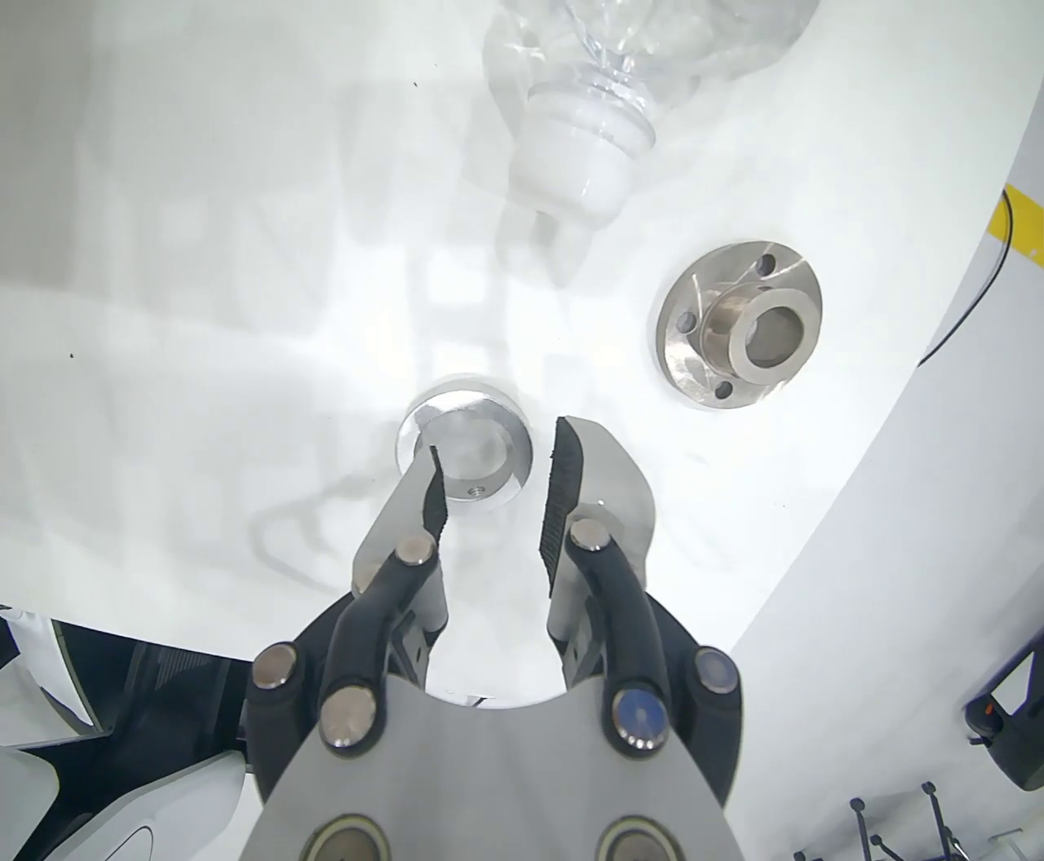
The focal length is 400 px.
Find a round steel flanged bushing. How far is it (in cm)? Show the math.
Pixel: (701, 343)
Endpoints: (682, 392), (797, 254)
Size in pixels = √((797 − 682)² + (392 − 254)²) = 180 px
Actual size ≈ 6.1 cm
Distance from the camera = focal length × actual size / size in pixels = 400 × 6.1 / 180 = 13.6 cm
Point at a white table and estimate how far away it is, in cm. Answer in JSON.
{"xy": [205, 245], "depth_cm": 12.7}
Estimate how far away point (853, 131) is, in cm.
11.9
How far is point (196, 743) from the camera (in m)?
0.545
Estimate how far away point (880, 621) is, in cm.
110.8
